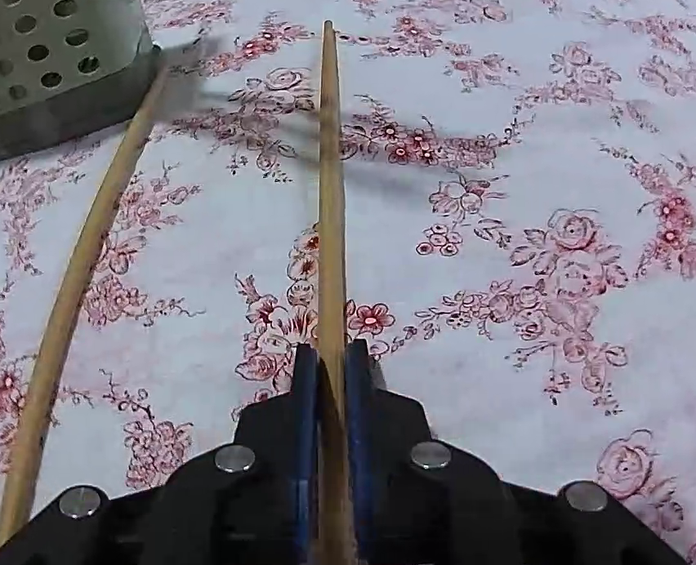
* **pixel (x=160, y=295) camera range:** 15 cm
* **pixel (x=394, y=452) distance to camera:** 9 cm
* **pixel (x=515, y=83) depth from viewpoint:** 20 cm
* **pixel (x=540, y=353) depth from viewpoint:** 13 cm
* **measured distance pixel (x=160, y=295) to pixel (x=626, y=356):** 14 cm
